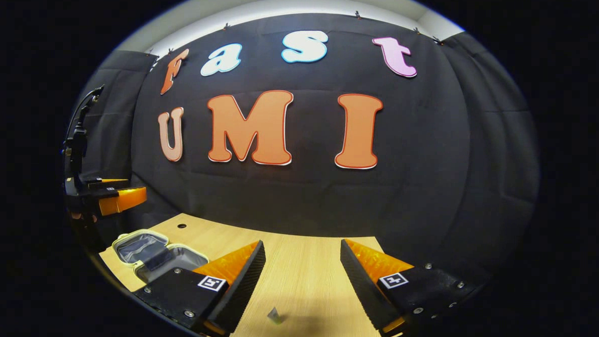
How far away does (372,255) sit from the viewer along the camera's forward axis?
0.344 feet

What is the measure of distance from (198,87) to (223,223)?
2.579 feet

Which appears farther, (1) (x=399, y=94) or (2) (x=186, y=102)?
(2) (x=186, y=102)

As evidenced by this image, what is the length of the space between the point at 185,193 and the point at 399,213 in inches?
42.84

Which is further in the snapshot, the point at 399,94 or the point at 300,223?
the point at 300,223

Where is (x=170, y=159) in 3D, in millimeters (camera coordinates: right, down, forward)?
(-695, -63, 677)

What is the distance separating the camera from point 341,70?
0.48m

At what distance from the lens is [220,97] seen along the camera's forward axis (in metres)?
0.55

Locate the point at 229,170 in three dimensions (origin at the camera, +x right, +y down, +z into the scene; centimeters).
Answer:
(-29.6, 0.7, 64.8)

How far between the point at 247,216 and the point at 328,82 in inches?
28.60

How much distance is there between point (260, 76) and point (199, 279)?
2.191 ft

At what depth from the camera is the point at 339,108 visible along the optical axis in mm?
524

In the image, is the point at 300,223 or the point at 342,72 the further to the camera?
the point at 300,223

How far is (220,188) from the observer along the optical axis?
68.5 cm

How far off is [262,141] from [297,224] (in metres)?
0.43

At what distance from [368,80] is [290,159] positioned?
0.45 meters

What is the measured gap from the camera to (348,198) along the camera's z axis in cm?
62.0

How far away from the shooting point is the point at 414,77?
0.43 meters

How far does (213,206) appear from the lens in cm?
72.7

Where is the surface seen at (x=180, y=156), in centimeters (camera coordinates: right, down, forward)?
(-60.3, -7.3, 66.4)

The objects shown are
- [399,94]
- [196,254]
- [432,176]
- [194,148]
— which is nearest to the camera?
[196,254]

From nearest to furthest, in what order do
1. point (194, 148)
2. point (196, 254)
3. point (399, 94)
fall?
1. point (196, 254)
2. point (399, 94)
3. point (194, 148)

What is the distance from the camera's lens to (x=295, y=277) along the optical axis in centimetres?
43.1
